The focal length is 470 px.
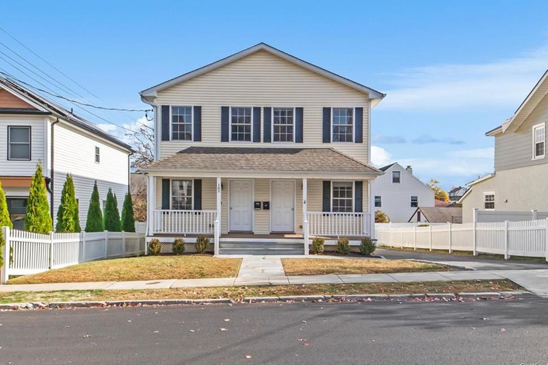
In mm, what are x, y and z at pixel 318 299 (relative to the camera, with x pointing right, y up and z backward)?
(897, -2361, -9477)

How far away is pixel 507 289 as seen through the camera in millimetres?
10152

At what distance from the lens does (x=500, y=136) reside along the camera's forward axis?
26.8 metres

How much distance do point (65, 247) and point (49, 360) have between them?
9.21 m

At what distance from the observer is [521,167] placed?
24643mm

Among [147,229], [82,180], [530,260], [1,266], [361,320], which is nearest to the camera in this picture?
[361,320]

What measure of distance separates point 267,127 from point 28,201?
9436mm

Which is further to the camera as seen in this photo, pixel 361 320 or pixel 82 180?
pixel 82 180

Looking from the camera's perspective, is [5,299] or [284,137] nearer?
[5,299]

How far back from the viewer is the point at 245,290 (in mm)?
10451

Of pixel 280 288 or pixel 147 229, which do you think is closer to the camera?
pixel 280 288

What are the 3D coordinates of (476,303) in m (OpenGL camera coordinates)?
(3.88, -2.32, -9.01)

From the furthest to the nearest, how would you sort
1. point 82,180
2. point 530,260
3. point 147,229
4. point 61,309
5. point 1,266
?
point 82,180 → point 147,229 → point 530,260 → point 1,266 → point 61,309

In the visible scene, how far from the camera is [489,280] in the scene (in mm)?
11081

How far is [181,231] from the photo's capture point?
1814cm

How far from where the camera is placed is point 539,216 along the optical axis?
21.2 meters

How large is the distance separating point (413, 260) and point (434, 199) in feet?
131

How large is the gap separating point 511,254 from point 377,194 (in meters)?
35.6

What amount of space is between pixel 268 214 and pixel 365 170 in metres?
4.40

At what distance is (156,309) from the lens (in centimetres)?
895

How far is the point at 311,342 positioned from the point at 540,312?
14.4 feet

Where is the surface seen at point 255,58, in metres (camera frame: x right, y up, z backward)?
(-0.78, 5.21, -19.70)

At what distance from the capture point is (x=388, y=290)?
33.3 ft
